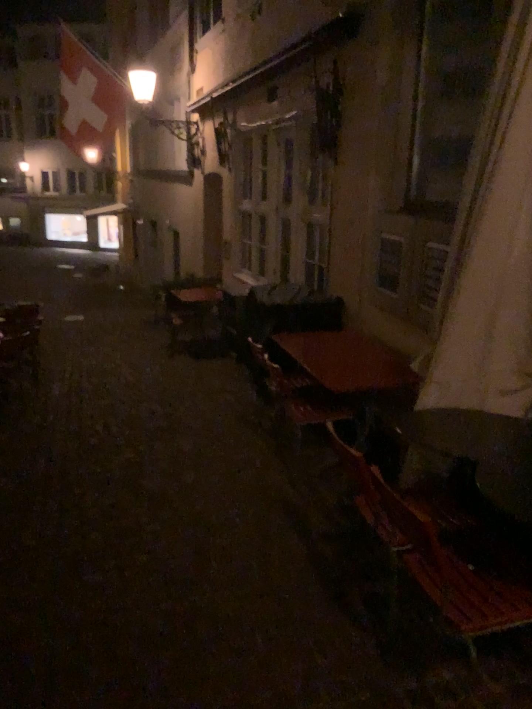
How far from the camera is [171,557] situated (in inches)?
114

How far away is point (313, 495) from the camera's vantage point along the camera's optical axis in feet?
11.6

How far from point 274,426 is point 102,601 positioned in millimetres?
2252

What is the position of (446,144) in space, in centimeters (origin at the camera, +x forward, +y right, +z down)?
(390, 119, -133)

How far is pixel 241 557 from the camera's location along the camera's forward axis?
2883 millimetres

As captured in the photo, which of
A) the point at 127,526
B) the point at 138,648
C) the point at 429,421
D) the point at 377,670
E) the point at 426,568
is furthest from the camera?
the point at 127,526

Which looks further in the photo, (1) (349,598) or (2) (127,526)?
(2) (127,526)

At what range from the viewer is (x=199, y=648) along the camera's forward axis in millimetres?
2256

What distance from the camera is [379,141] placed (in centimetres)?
484

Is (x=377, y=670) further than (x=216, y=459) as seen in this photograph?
No

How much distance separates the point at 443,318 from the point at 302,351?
1.69 metres

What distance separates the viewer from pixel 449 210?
3871 mm

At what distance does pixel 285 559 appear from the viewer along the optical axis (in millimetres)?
2844

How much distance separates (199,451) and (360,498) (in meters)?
2.13

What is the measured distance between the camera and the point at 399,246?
14.1 ft

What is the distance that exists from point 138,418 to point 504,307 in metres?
3.22

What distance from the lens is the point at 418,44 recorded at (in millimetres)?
4180

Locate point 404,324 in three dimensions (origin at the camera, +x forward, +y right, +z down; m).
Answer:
(4.26, 1.00, -0.16)

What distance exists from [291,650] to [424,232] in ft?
9.09

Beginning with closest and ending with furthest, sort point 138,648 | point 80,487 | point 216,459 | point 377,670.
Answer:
point 377,670
point 138,648
point 80,487
point 216,459

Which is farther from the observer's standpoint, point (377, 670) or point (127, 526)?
point (127, 526)

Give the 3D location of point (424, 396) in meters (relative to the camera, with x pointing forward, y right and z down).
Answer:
(2.75, 0.73, 0.23)

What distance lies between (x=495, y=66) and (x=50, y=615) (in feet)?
10.1
